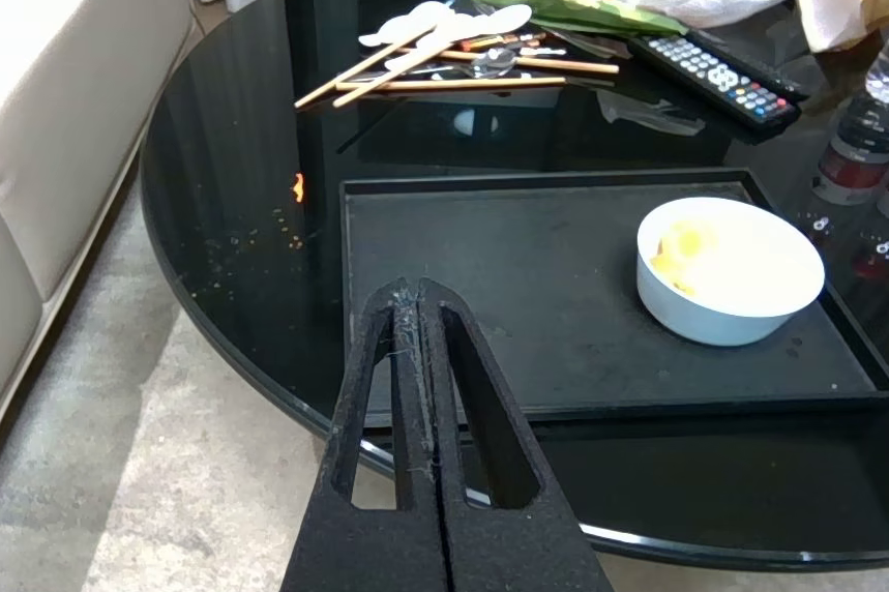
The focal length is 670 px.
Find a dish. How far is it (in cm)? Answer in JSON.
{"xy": [729, 270], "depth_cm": 51.2}
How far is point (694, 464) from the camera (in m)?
0.42
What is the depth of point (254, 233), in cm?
57.8
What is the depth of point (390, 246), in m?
0.55
